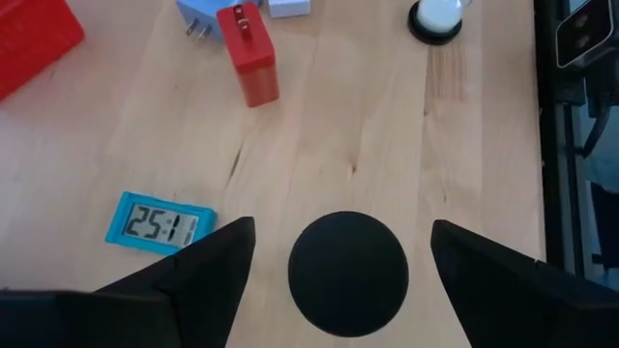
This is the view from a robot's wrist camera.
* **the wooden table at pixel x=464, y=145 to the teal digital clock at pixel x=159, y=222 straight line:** 231 mm
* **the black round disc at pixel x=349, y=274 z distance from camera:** 113 mm
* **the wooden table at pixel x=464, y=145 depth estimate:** 244 mm
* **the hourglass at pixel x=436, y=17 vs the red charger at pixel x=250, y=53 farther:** the hourglass
